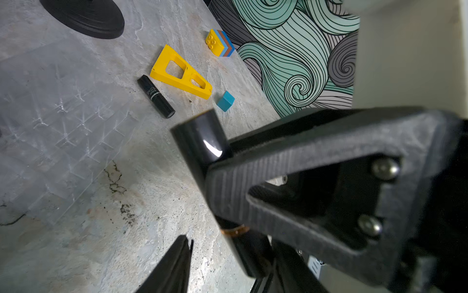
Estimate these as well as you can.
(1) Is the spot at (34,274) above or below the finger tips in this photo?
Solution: below
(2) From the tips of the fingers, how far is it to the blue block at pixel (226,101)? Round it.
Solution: around 33 centimetres
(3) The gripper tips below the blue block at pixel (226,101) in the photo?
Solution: yes
